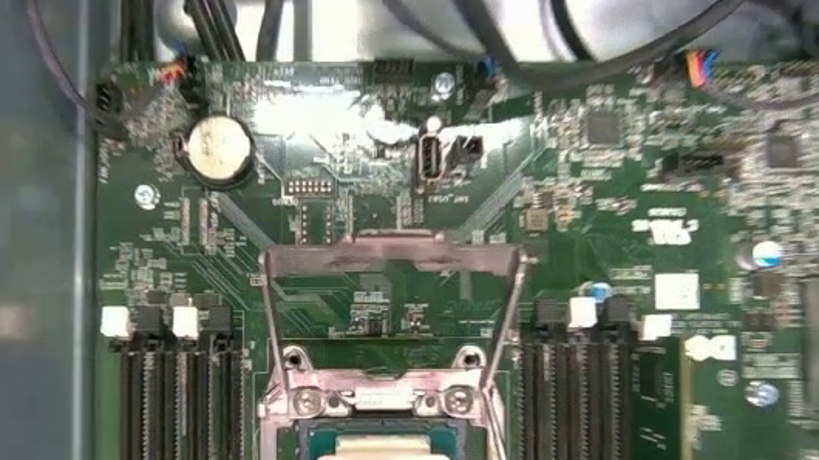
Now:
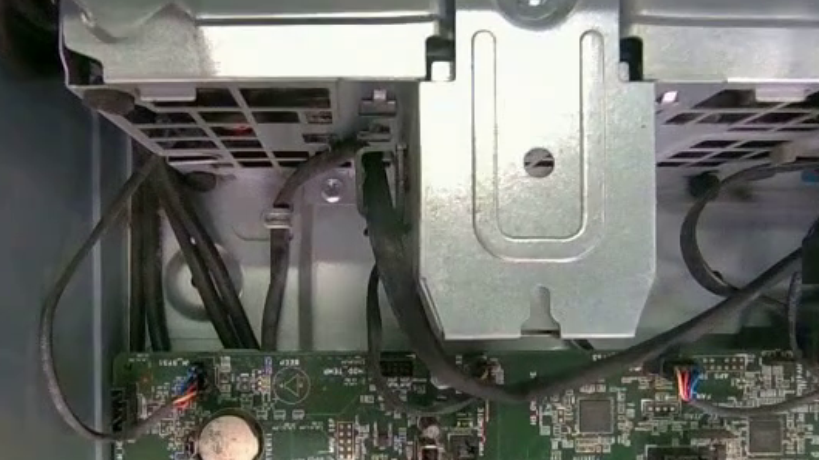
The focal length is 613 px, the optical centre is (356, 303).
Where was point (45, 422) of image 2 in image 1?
[23, 56]
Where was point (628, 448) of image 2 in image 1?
[638, 162]
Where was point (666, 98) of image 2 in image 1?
out of view
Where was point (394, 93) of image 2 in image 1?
out of view
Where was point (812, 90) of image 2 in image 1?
out of view
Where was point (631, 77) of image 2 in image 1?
out of view
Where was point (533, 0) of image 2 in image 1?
out of view
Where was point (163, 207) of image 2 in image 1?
out of view
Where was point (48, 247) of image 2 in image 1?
out of view
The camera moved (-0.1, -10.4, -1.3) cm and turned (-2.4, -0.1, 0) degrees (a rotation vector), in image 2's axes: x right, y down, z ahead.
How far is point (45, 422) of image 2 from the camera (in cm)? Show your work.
Same point in image 1: (23, 56)
Lens distortion: small
With the camera's turn undone = (23, 56) rotated by (2.4, 0.1, 0) degrees = (18, 26)
Shift in y = 26 − 422 = -396 px
Pixels from centre = 26 − 303 = -277 px
Depth = (focal length × move down − pixels from centre × move ahead) ÷ shift = (613 × (-10.4) − (-277) × (-1.3)) ÷ (-396) = (-6375.2 − 360.1) ÷ (-396) = -6735.3 ÷ (-396) = 17.0 cm
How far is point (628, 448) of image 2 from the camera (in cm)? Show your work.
Same point in image 1: (638, 162)
Lens distortion: small
With the camera's turn undone = (638, 162) rotated by (2.4, 0.1, 0) degrees = (642, 135)
Shift in y = 135 − 448 = -313 px
Pixels from centre = 135 − 303 = -168 px
Depth = (focal length × move down − pixels from centre × move ahead) ÷ shift = (613 × (-10.4) − (-168) × (-1.3)) ÷ (-313) = (-6375.2 − 218.4) ÷ (-313) = -6593.6 ÷ (-313) = 21.1 cm
